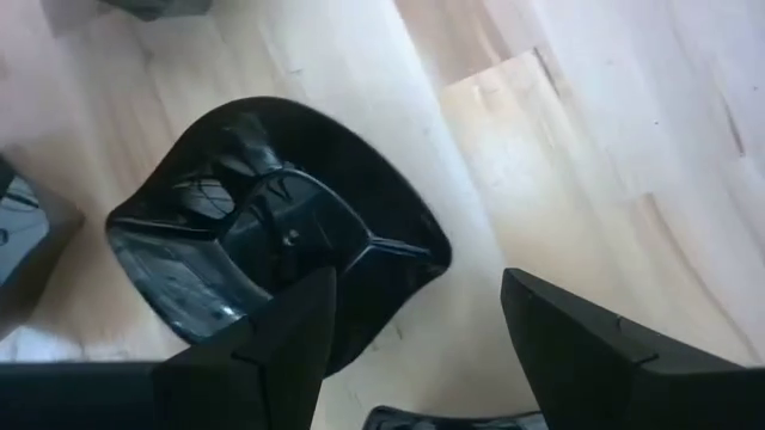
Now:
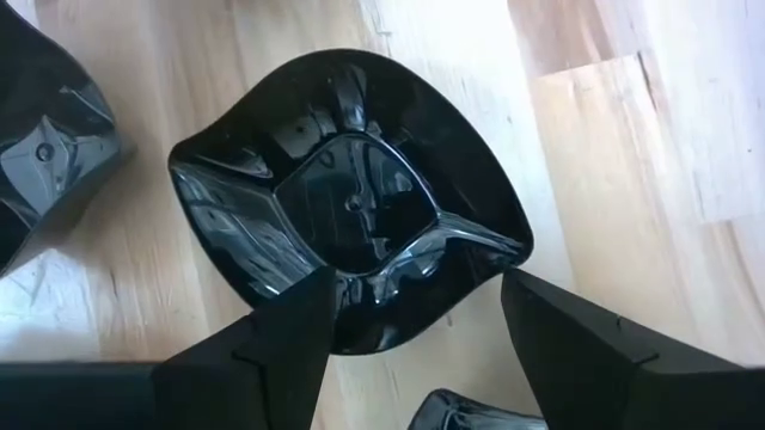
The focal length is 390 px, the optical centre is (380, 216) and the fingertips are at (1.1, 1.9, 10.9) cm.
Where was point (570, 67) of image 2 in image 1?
[474, 73]
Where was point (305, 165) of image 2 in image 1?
[238, 210]
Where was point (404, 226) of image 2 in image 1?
[342, 250]
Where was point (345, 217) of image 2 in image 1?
[286, 252]
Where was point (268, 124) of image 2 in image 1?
[191, 179]
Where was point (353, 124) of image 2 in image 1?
[268, 164]
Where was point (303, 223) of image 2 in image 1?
[247, 264]
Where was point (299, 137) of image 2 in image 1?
[224, 186]
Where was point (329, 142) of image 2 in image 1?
[256, 185]
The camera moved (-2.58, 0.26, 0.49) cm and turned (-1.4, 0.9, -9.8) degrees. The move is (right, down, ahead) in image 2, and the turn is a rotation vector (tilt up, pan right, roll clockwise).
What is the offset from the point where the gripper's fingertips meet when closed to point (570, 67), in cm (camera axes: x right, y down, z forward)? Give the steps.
Match in image 1: (474, 73)
Lens distortion: small
Without the rotation = (474, 73) rotated by (1.4, -0.9, 9.8) degrees = (492, 80)
Disparity in x = 492 - 570 = -78 px
Pixels from centre = 492 - 380 = 112 px
Depth = (focal length · move right - pixels from centre · move ahead) / disparity = (390 · (-2.58) - 112 · 0.49) / (-78) = (-1006.2 - 54.88) / (-78) = -1061.08 / (-78) = 13.6 cm
Right of the camera = (x - centre x) · depth / focal length = (570 - 380) · 13.6 / 390 = 6.6 cm
Down from the camera = (y - centre y) · depth / focal length = (67 - 216) · 13.6 / 390 = -5.2 cm
From the fingertips = (right, down, depth) - fingertips = (6.6, -5.2, 13.6) - (1.1, 1.9, 10.9) = (5.5, -7.1, 2.7) cm
Between the fingers? no
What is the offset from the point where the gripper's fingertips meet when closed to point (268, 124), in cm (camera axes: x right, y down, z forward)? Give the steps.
Match in image 1: (191, 179)
Lens distortion: small
Without the rotation = (191, 179) rotated by (1.4, -0.9, 9.8) degrees = (193, 137)
Disparity in x = 193 - 268 = -75 px
Pixels from centre = 193 - 380 = -187 px
Depth = (focal length · move right - pixels from centre · move ahead) / disparity = (390 · (-2.58) - (-187) · 0.49) / (-75) = (-1006.2 - (-91.63)) / (-75) = -914.57 / (-75) = 12.2 cm
Right of the camera = (x - centre x) · depth / focal length = (268 - 380) · 12.2 / 390 = -3.5 cm
Down from the camera = (y - centre y) · depth / focal length = (124 - 216) · 12.2 / 390 = -2.9 cm
From the fingertips = (right, down, depth) - fingertips = (-3.5, -2.9, 12.2) - (1.1, 1.9, 10.9) = (-4.6, -4.8, 1.3) cm
Between the fingers? no
